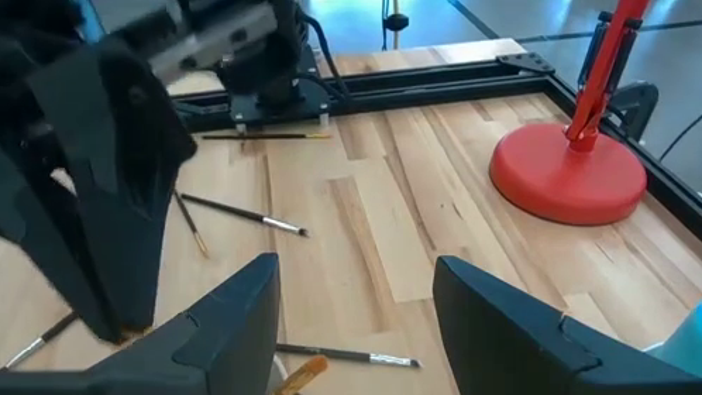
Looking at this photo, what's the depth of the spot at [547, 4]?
134.0 in

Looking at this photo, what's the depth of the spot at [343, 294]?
15.2 in

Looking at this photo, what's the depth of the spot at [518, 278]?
15.8 in

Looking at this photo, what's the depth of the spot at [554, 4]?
133.9 in

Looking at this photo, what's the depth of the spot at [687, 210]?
17.7 in

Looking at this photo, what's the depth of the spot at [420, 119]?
23.7 in

